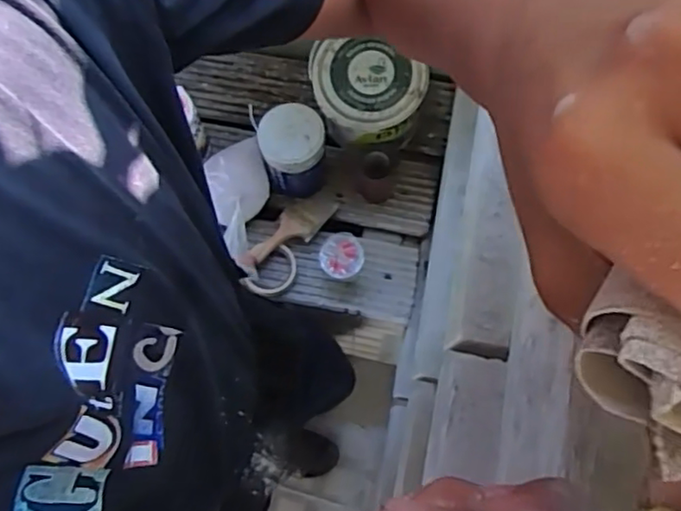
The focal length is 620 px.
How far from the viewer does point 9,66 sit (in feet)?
0.79

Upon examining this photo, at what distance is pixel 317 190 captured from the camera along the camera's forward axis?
112.0 cm

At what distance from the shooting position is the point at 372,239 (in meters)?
1.10

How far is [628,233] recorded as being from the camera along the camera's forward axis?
4.17 inches

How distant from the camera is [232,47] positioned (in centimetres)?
35.3

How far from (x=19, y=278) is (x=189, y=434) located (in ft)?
0.59

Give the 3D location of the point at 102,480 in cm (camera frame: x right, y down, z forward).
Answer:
(-11.2, 10.6, 29.4)

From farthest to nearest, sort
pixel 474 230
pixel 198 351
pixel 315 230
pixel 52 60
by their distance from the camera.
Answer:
pixel 315 230, pixel 474 230, pixel 198 351, pixel 52 60

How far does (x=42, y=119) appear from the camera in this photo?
253 mm

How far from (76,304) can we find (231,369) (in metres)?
0.18

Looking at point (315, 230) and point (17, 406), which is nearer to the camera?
point (17, 406)

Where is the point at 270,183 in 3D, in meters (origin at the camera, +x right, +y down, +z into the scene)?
(-0.125, -0.130, 1.120)

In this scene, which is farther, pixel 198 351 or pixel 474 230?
pixel 474 230

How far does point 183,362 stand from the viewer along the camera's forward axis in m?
0.36

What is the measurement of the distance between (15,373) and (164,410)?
130 millimetres

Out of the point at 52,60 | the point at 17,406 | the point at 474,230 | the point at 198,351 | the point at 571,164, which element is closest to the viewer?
the point at 571,164

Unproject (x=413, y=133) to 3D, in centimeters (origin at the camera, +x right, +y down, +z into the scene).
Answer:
(13.2, -22.0, 112.3)

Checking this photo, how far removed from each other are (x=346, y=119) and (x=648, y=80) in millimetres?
868

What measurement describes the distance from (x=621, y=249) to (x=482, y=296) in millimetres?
430

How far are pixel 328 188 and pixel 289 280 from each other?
18.0 cm

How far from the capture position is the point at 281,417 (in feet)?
2.00

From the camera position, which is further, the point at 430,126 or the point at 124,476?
the point at 430,126

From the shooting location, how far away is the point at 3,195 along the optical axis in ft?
0.79
